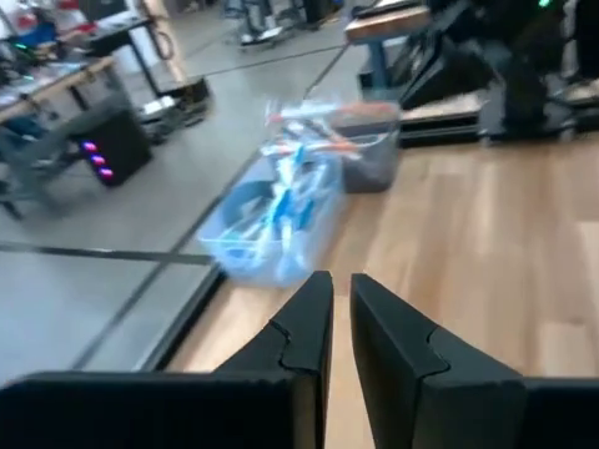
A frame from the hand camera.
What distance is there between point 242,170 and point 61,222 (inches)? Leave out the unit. 58.2
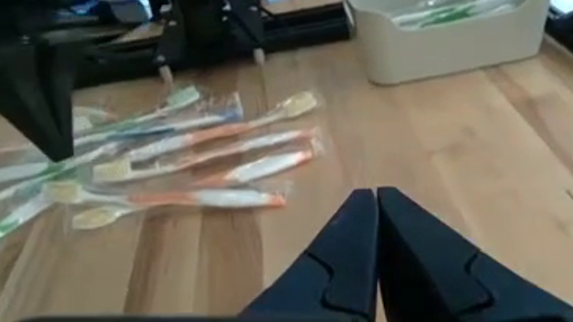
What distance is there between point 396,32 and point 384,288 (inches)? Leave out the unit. 15.3
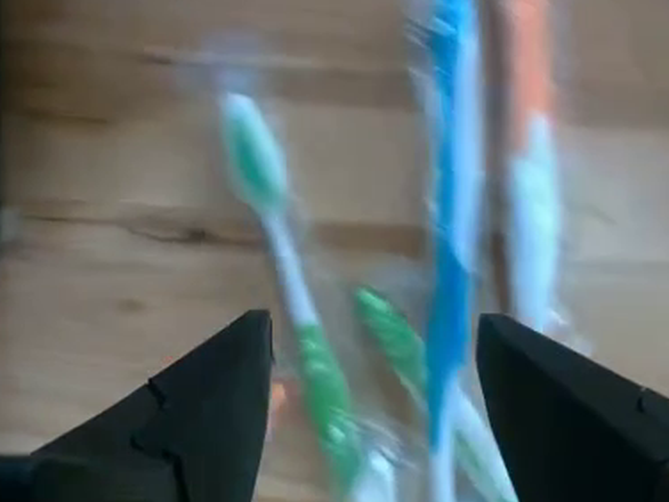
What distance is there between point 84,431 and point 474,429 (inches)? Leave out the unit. 5.1
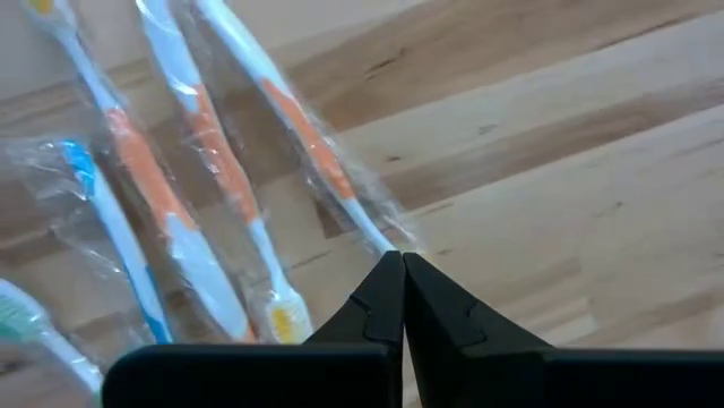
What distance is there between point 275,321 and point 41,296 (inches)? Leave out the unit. 3.9
